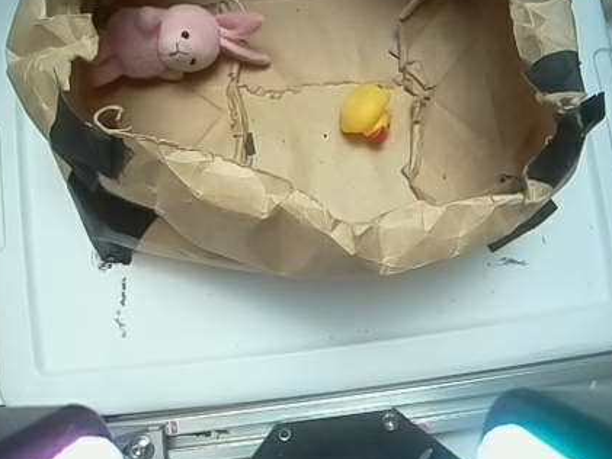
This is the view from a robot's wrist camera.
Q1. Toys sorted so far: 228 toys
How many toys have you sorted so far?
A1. 228 toys.

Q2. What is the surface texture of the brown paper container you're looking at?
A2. Crumpled and wrinkled.

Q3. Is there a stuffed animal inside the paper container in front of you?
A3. Yes, a stuffed animal is lying inside it.

Q4. Taking 100 mm as the threshold, is the duck located at 367,111 beyond it from the camera? Format: JSON
A4. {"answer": true}

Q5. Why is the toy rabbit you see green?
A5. It isn't green; it's pink.

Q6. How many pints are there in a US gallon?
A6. 8 pints.

